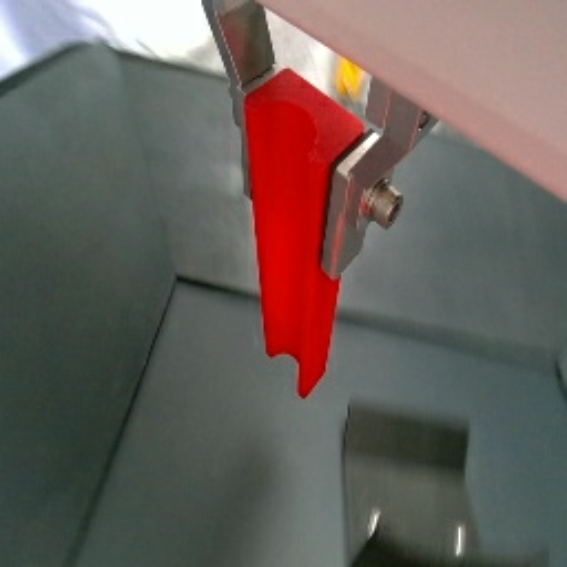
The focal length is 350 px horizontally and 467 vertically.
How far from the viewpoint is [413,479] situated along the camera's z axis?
1.064ft

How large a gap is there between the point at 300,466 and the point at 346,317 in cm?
16.8

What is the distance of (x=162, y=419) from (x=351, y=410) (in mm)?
178

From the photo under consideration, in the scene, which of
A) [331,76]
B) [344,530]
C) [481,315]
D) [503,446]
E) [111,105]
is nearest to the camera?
[344,530]

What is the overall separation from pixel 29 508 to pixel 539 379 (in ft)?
1.779

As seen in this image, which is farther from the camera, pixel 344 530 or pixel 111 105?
pixel 111 105

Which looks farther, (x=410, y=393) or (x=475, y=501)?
(x=410, y=393)

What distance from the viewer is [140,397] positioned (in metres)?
0.337

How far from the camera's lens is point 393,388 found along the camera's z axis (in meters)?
0.392

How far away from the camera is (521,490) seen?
0.343 meters

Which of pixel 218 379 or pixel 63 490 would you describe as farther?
pixel 218 379

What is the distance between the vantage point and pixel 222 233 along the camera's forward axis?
434mm

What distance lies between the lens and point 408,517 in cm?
30.4

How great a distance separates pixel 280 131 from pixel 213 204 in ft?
1.032

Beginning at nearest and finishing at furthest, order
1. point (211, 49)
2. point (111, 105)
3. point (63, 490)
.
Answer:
1. point (63, 490)
2. point (111, 105)
3. point (211, 49)

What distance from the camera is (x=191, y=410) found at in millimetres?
337

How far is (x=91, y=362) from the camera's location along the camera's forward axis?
30.1cm

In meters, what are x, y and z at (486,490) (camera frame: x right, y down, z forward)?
(0.206, 0.151, 0.338)

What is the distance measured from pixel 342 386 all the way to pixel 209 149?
0.887 ft

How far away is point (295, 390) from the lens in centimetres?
37.0

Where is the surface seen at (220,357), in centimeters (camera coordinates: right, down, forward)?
(-6.2, 5.9, 38.0)

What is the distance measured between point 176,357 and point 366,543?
22.7 centimetres

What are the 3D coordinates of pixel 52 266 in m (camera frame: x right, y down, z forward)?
(-0.191, -0.012, 0.291)
